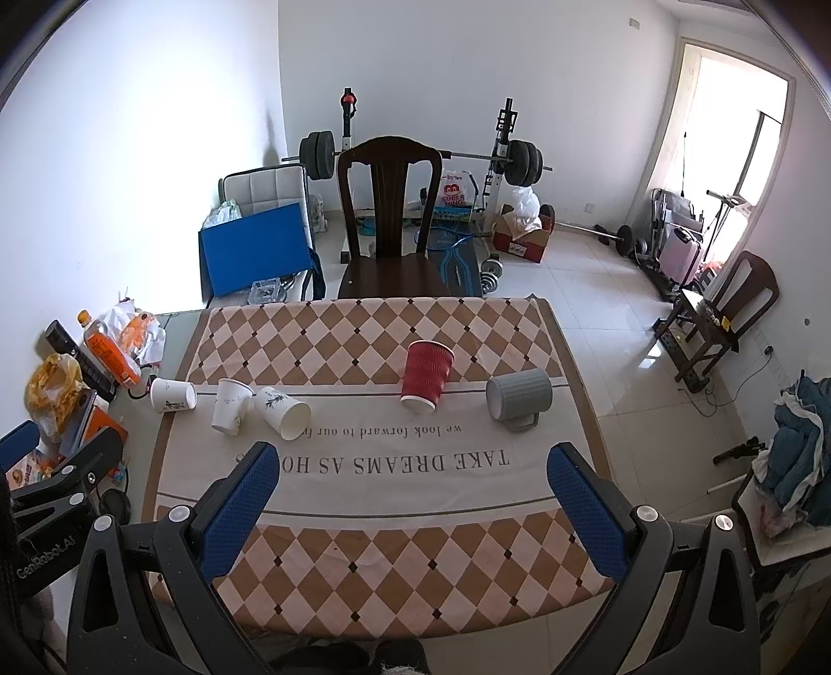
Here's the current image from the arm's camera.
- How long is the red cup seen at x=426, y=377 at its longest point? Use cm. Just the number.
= 12.7
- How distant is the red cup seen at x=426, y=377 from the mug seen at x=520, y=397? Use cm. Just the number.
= 16.4
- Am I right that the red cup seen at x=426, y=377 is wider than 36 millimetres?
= Yes.
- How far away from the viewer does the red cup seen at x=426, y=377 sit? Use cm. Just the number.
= 54.4
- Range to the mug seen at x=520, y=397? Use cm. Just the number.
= 52.1
